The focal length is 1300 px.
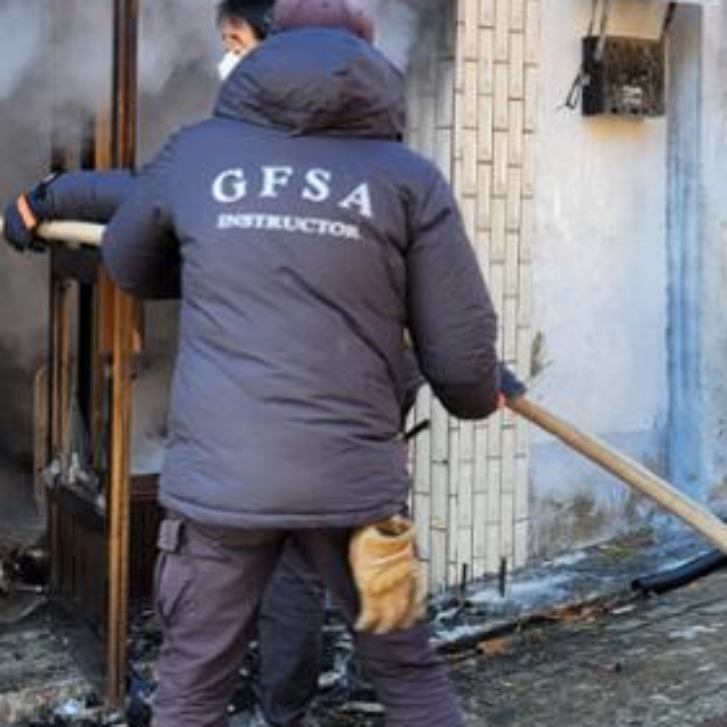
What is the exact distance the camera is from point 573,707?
15.6 feet

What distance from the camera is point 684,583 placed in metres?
6.25

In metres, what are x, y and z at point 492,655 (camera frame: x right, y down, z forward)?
(0.50, 1.16, 5.33)

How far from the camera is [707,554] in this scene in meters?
6.51

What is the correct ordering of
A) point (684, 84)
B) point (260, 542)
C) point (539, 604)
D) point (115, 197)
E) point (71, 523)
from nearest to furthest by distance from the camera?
point (260, 542) → point (115, 197) → point (71, 523) → point (539, 604) → point (684, 84)

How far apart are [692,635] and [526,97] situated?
8.39ft

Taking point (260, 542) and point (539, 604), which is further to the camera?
point (539, 604)

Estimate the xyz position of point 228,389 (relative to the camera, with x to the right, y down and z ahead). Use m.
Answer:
(-0.31, 0.06, 2.96)

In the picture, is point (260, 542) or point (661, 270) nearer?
point (260, 542)

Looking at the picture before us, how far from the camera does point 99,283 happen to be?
4.35 m

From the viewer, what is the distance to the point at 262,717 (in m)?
4.26

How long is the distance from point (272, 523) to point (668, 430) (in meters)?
4.60

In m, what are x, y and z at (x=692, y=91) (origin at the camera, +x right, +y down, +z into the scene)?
(1.69, -1.42, 6.99)

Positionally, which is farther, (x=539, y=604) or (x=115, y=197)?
(x=539, y=604)

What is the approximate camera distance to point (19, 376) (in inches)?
293

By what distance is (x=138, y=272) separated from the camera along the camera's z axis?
10.4 feet

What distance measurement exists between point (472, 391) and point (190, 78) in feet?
11.7

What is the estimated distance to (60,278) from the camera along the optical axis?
4964 mm

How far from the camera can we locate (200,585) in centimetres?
300

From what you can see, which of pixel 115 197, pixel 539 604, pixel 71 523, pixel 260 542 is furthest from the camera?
pixel 539 604

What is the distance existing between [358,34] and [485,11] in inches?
120

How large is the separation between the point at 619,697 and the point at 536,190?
2.56 metres

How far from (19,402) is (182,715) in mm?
4758
